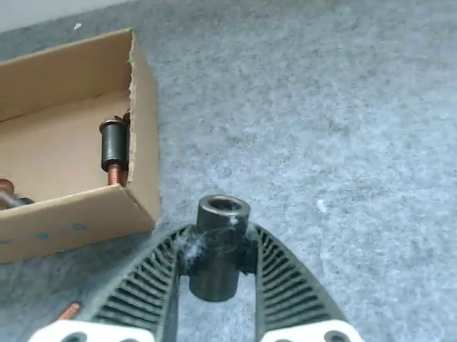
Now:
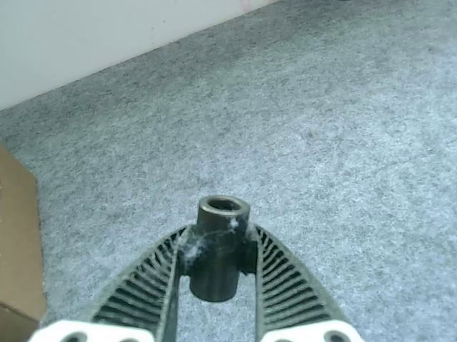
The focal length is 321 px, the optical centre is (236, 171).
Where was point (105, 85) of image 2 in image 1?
out of view
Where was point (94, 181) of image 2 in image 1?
[215, 98]
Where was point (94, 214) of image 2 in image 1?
[213, 132]
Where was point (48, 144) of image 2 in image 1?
[171, 49]
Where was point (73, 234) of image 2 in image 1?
[191, 147]
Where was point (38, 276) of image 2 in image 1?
[157, 179]
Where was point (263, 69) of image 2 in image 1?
[427, 9]
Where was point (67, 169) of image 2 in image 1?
[188, 79]
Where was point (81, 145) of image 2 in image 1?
[204, 57]
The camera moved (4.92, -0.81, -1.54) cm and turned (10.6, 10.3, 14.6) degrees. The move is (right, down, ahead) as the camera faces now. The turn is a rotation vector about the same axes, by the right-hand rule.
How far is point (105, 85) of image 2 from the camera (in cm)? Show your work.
Match in image 1: out of view, so can't triangulate
Depth by eye ≈ 38.2 cm
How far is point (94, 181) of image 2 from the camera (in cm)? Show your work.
Match in image 1: (215, 98)
Lens distortion: small
With the camera's turn undone = (215, 98) rotated by (-10.6, -10.3, -14.6) degrees = (147, 172)
Shift in x = 147 − 94 = 53 px
Pixels from centre = 147 − 236 = -89 px
Depth = (focal length × move right − pixels from centre × move ahead) ÷ shift = (321 × 4.92 − (-89) × (-1.54)) ÷ 53 = (1579.32 − 137.06) ÷ 53 = 1442.26 ÷ 53 = 27.2 cm
